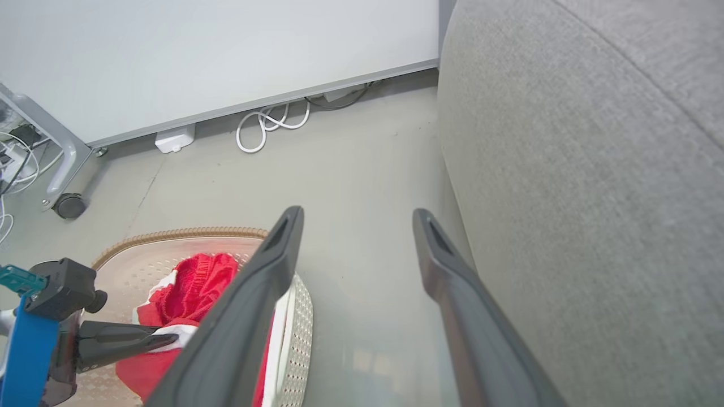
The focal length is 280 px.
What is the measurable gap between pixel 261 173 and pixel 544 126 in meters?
0.568

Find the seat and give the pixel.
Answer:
(565, 170)

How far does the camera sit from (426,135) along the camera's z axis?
58.9 centimetres

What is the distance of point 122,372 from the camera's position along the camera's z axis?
281 millimetres

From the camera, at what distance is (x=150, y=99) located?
2.045 feet

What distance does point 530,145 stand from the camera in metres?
0.161

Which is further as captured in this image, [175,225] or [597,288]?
[175,225]

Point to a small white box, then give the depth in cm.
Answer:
(173, 138), 71.8 cm

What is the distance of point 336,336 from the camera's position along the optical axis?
393 mm

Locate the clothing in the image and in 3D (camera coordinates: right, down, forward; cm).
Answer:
(192, 282), at (-21.1, 10.2, 34.5)

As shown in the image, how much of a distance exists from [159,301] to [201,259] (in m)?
0.065

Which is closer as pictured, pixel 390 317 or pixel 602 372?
pixel 602 372

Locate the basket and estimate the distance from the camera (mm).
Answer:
(187,233), 344 mm

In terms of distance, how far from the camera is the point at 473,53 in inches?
9.25

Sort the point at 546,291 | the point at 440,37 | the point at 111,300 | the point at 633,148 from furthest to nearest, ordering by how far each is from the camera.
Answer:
the point at 440,37
the point at 111,300
the point at 546,291
the point at 633,148

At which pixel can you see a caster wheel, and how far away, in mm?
[69,206], 637 mm

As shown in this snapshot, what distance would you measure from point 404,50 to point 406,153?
0.745ft

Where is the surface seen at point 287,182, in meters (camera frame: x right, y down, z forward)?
(-0.153, -0.041, 0.586)

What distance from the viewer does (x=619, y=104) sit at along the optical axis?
115mm

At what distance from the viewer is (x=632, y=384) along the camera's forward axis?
97mm

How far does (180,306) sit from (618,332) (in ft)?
1.335

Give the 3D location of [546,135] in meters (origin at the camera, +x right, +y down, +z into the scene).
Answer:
(0.103, -0.036, 0.149)
